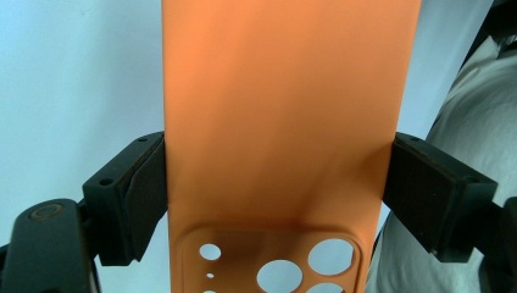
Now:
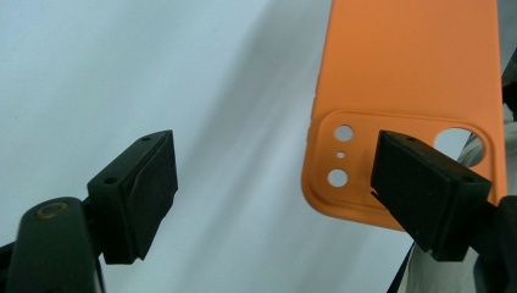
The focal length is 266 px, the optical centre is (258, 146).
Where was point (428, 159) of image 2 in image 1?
on the gripper
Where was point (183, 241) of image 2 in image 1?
[114, 282]
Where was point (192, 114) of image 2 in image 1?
[82, 137]
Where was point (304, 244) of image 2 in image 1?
hidden
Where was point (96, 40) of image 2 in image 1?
out of view
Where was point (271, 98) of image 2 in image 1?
hidden
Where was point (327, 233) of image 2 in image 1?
hidden
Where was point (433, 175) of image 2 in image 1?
on the gripper
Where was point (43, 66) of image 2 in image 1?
out of view
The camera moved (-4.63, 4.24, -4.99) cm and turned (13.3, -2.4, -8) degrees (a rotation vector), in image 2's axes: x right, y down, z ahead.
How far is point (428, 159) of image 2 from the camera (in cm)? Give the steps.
Match in image 1: it moves with the camera, so can't triangulate
Depth ~ 7.5 cm
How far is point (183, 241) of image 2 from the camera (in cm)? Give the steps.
Match in image 1: (114, 282)
Lens distortion: small
With the camera's turn undone = (114, 282) rotated by (-13.3, 2.4, 8) degrees = (83, 342)
Parallax in y = 342 - 241 = 101 px
Pixels from centre = 342 - 146 = 196 px
Depth = (focal length * move down - pixels from centre * move ahead) / parallax = (266 * 4.24 - 196 * (-4.99)) / 101 = (1127.84 - (-978.04)) / 101 = 2105.88 / 101 = 20.9 cm
